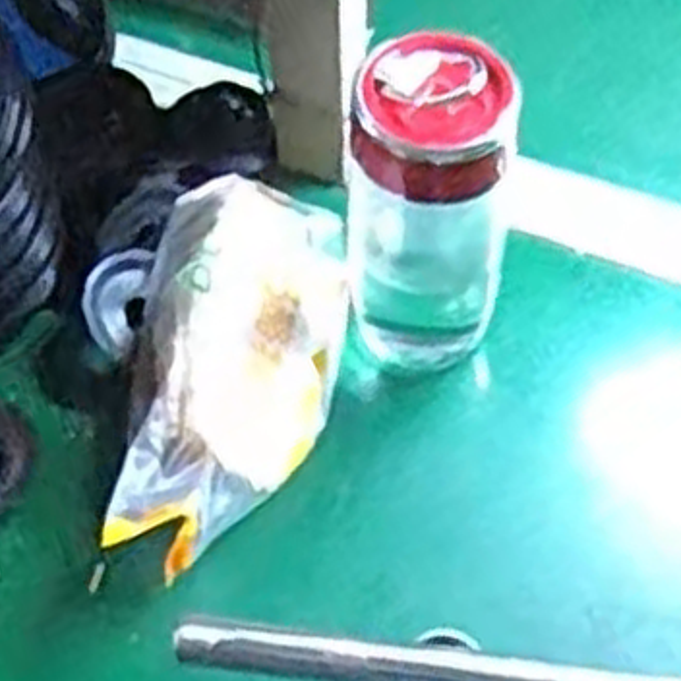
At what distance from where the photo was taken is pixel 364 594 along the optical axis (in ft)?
2.015

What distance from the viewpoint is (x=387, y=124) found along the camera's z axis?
1.745ft

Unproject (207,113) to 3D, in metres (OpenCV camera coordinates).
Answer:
(-0.072, -0.123, 0.735)

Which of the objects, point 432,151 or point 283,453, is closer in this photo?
point 432,151

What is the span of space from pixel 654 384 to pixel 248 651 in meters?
0.248

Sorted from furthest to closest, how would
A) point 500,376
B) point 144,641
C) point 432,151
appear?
point 500,376, point 144,641, point 432,151

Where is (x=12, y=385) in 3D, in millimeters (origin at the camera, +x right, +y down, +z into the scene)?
(-156, 22, 652)

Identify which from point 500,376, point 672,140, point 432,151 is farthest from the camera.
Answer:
point 672,140

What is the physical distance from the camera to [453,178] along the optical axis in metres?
0.535

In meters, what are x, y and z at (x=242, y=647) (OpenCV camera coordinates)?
(-0.037, 0.114, 0.532)

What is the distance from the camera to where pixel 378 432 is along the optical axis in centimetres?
65.8

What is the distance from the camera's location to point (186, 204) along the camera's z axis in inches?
25.72

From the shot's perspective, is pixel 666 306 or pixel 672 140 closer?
pixel 666 306

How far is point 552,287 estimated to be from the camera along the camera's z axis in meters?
0.680

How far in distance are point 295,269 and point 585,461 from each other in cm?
16.2

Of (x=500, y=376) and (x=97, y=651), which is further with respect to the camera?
(x=500, y=376)

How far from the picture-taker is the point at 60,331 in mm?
685

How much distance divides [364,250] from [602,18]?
29.6 centimetres

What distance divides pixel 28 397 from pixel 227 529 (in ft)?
0.387

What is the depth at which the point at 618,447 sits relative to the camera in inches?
25.76

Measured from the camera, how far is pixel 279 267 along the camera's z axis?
0.654 meters

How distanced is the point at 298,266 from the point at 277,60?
0.115 meters

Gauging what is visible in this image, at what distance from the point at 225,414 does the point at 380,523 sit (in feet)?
0.300
